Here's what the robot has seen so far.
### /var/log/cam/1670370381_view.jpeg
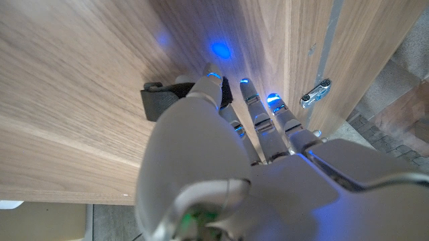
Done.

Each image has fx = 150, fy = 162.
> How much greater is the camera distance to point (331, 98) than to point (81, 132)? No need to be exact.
10 inches
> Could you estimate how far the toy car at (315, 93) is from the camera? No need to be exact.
13 inches
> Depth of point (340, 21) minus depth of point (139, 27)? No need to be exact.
4 inches
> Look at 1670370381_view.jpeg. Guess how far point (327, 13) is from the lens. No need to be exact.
8 inches
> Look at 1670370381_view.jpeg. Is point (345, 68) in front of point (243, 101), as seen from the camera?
no
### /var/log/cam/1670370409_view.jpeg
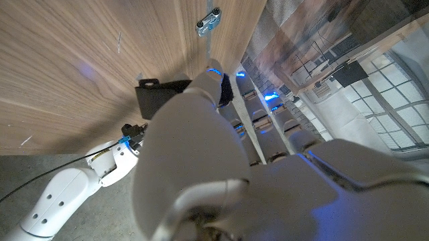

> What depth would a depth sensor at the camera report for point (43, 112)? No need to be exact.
10 inches
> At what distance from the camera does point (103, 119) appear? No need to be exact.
15 inches
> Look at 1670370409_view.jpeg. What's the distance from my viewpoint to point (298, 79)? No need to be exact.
23 inches
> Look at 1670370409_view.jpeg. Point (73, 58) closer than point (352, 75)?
yes
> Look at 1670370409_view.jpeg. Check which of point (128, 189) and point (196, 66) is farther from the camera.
point (128, 189)
